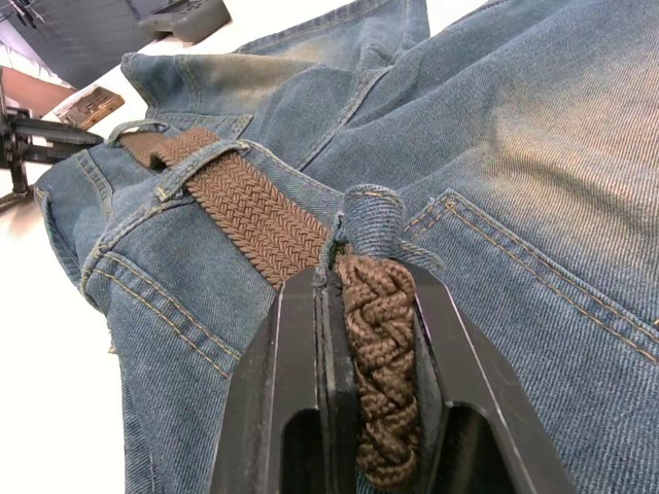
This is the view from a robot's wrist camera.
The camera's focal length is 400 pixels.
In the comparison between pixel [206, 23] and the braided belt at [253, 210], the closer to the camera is the braided belt at [253, 210].
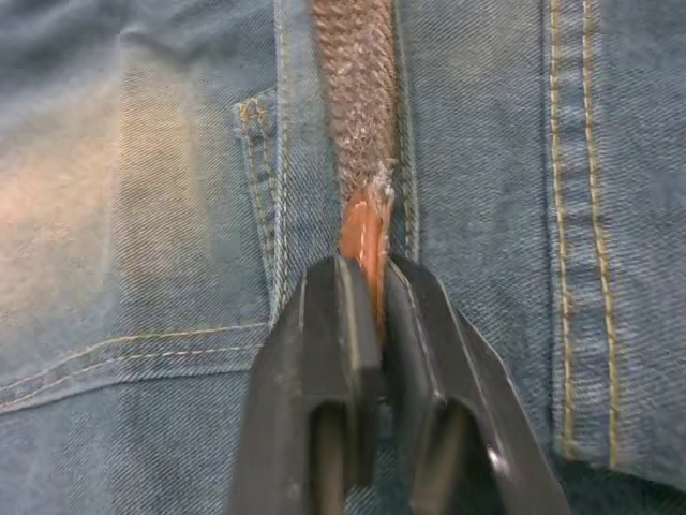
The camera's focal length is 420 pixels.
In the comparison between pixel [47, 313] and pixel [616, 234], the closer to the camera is pixel [616, 234].
